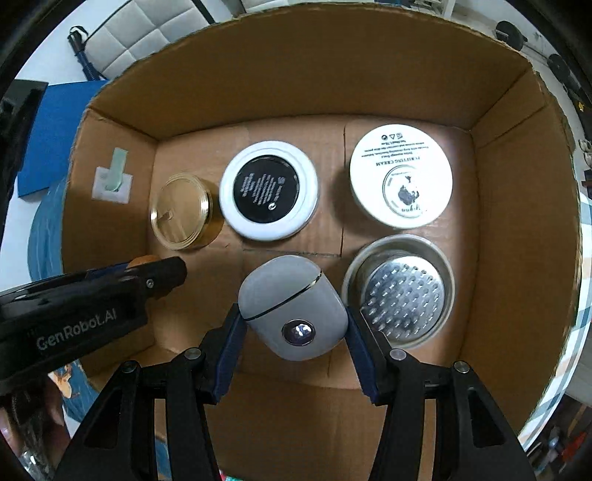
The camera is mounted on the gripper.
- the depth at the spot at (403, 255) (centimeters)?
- About 10.4 cm from the camera.
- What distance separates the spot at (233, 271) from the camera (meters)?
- Close to 0.177 m.
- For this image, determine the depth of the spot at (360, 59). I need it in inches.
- 3.3 in.
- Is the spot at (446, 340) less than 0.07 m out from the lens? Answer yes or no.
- no
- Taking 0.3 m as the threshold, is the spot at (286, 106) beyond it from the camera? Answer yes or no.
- no
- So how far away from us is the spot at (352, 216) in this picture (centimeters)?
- Depth: 15.6 cm.
